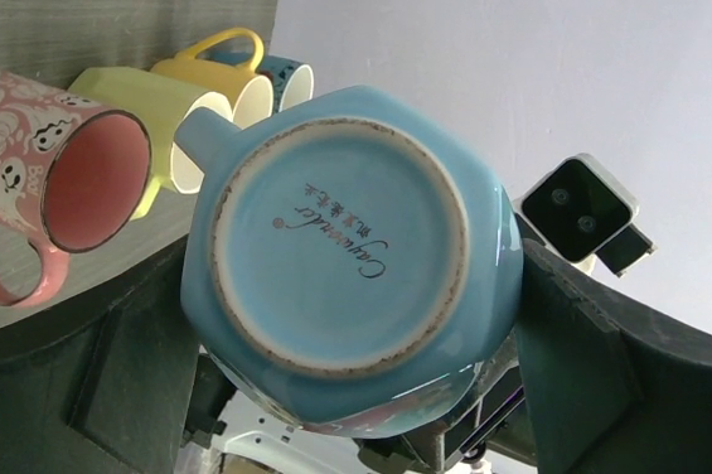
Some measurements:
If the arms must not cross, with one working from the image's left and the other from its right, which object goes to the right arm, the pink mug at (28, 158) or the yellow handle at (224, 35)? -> The yellow handle
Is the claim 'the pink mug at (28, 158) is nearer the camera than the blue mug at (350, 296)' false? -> Yes
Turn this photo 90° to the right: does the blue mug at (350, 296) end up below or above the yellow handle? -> Below
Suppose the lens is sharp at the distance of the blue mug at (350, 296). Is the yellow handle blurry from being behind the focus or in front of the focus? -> Behind the focus
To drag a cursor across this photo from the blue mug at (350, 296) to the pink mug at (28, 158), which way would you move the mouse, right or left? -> Left
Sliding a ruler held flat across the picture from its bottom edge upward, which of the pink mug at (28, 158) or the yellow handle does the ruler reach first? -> The pink mug
